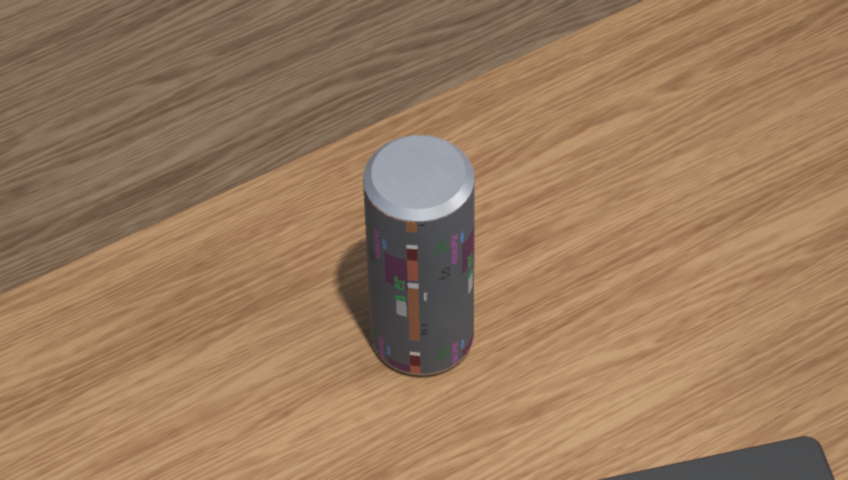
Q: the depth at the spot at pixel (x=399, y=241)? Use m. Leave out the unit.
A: 1.27
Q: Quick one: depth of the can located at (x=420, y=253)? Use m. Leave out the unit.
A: 1.27
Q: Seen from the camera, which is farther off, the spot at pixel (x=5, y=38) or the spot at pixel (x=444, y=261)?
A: spot at pixel (x=5, y=38)
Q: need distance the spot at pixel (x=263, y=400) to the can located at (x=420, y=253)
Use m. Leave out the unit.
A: 0.13
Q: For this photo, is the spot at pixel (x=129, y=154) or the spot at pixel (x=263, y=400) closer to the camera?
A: spot at pixel (x=263, y=400)
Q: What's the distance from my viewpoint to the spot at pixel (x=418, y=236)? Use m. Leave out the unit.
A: 1.26
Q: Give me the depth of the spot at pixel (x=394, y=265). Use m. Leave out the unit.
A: 1.29
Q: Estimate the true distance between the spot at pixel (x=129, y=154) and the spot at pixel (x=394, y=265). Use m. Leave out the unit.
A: 1.12
